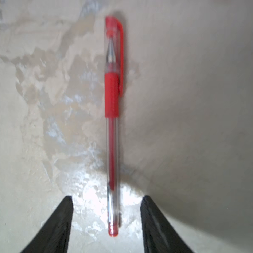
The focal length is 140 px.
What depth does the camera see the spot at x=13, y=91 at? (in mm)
About 137 millimetres
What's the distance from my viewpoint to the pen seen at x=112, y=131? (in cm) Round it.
About 11 centimetres
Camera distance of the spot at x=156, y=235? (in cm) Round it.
About 7 centimetres
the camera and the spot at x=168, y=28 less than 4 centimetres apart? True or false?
False
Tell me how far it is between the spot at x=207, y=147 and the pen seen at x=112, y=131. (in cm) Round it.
About 6 centimetres
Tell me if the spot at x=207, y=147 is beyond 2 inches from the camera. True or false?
True
